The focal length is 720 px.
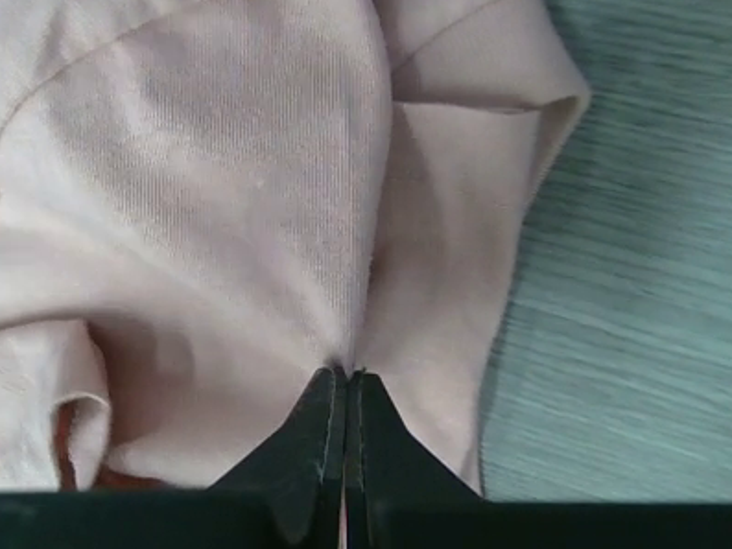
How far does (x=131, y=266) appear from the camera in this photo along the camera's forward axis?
198mm

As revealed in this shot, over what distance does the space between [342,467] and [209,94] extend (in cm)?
10.3

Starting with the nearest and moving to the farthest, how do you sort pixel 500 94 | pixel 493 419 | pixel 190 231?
pixel 500 94 < pixel 190 231 < pixel 493 419

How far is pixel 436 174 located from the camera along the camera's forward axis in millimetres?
166

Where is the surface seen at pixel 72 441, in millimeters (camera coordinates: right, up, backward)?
(-94, -53, -228)

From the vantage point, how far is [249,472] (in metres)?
0.09

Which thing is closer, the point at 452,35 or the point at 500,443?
the point at 452,35

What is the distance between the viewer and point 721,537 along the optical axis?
0.03 meters

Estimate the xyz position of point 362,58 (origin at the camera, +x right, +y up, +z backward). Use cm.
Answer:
(-0.1, 4.6, -15.6)

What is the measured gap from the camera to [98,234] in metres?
0.19

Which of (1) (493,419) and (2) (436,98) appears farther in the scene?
(1) (493,419)

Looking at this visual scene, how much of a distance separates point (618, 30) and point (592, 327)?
0.226ft

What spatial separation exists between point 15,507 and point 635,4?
0.15 metres

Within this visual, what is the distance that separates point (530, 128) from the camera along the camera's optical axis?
153 millimetres

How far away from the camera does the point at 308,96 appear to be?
0.525 ft

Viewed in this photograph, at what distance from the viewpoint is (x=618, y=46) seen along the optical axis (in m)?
0.15

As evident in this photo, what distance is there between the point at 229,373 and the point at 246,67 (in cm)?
8.8

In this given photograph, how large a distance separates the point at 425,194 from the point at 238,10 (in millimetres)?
58

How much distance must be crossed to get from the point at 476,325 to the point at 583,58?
0.07 m

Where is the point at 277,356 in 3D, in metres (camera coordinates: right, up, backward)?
(-0.024, -0.022, -0.193)

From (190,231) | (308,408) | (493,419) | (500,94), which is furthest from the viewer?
(493,419)

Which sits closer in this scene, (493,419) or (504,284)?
(504,284)

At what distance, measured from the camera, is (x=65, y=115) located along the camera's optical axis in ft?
0.57
